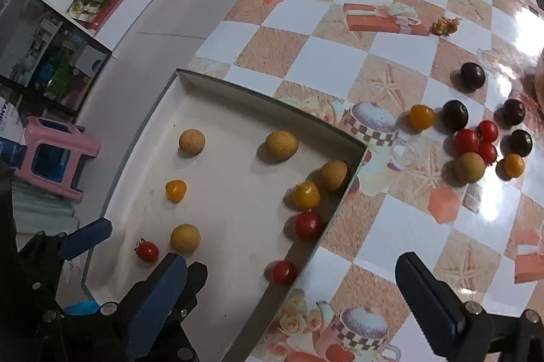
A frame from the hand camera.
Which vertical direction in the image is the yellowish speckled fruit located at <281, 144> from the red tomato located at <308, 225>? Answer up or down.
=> up
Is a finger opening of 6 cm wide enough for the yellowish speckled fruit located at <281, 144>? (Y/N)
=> Y
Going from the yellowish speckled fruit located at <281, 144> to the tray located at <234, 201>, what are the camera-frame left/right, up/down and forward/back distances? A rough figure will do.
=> left by 4 cm, down by 5 cm, forward by 2 cm
